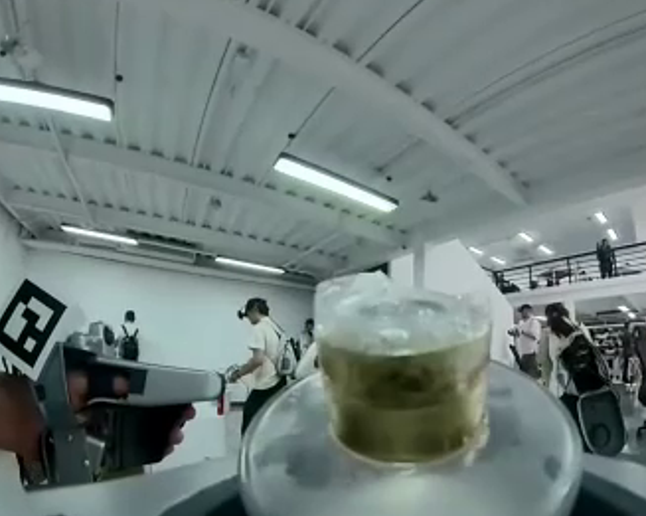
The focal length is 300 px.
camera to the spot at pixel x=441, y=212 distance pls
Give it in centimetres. 355.8 centimetres.
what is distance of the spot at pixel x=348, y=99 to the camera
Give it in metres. 2.113 metres.
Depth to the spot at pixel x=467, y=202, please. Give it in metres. 3.203 metres.
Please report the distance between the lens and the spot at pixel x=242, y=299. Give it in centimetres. 589.2 centimetres.
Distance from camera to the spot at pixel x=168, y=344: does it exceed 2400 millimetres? Yes.
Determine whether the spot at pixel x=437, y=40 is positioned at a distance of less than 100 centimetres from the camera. No.
